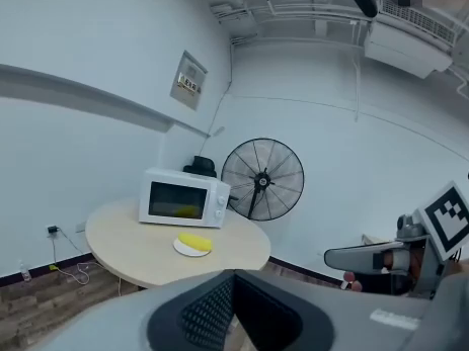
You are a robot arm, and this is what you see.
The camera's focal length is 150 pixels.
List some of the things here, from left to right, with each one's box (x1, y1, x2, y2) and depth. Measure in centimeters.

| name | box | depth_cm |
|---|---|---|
| white microwave | [139, 168, 231, 228] | 69.9 |
| white plate | [173, 238, 210, 257] | 57.9 |
| black fan | [221, 139, 304, 221] | 140.0 |

